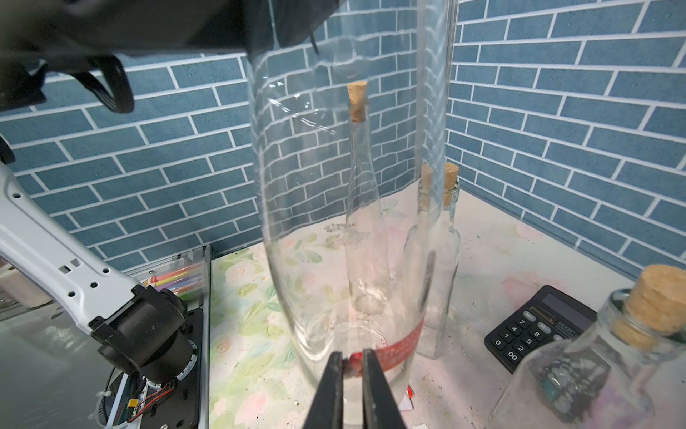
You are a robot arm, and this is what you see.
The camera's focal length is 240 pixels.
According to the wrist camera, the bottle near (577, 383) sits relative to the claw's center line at six centimetres down.
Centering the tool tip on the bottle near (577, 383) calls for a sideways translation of fourteen centimetres right.
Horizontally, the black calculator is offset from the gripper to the right.
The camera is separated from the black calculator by thirty-six centimetres.
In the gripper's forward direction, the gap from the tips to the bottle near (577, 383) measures three centimetres.
